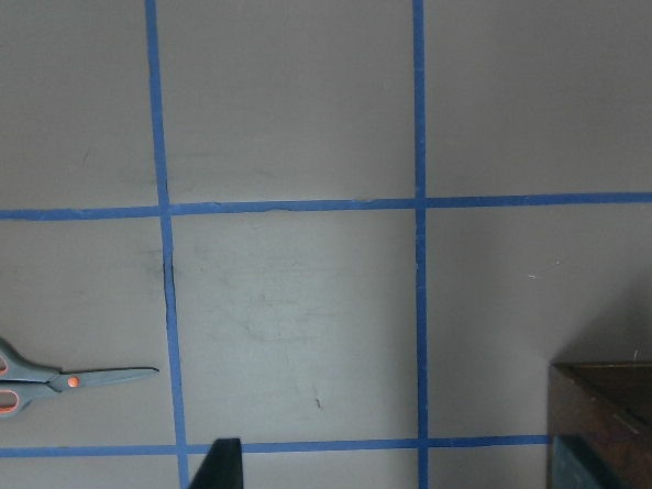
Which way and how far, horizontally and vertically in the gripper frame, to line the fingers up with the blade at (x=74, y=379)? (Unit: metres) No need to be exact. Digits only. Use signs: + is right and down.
[-0.28, 0.08]
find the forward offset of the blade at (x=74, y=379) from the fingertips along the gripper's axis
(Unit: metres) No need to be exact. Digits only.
0.31
